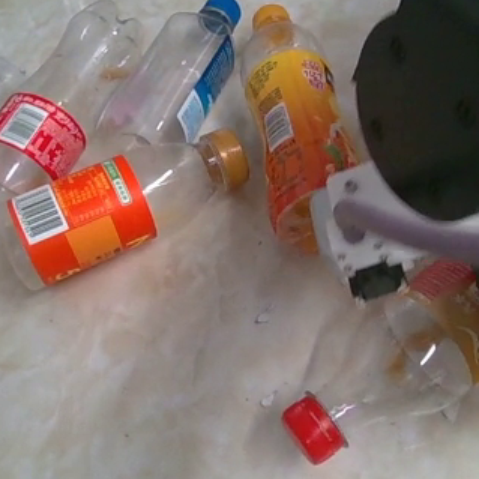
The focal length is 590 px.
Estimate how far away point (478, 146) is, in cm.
13.8
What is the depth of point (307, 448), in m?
0.276
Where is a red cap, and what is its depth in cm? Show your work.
Position in the image: (317, 437)
Endpoints: (294, 402), (331, 455)
Size in pixels = sqrt((331 - 294)^2 + (455 - 402)^2) = 65 px
Physical size: about 2.9 cm
Distance = focal length * physical size / size in pixels = 590 * 2.9 / 65 = 26.3 cm
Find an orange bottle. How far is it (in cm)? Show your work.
Position in the image: (284, 72)
Endpoints: (262, 135), (339, 119)
Size in pixels = sqrt((339 - 262)^2 + (135 - 119)^2) = 79 px
Physical size: about 4.8 cm
Distance = focal length * physical size / size in pixels = 590 * 4.8 / 79 = 35.8 cm
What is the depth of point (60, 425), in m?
0.334
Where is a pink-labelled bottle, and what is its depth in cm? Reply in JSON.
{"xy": [30, 144], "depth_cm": 38.6}
